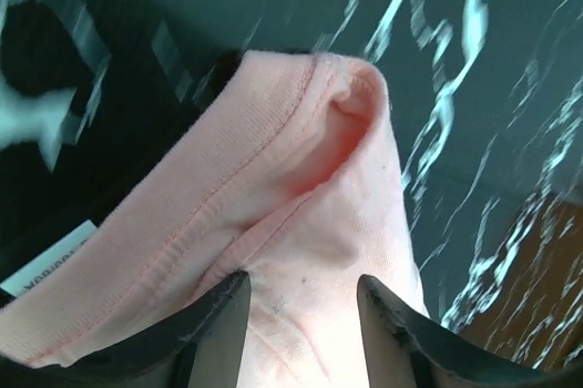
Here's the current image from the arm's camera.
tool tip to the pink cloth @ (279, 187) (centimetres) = 3.4
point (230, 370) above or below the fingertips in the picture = below
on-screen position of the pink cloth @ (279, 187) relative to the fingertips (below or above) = above
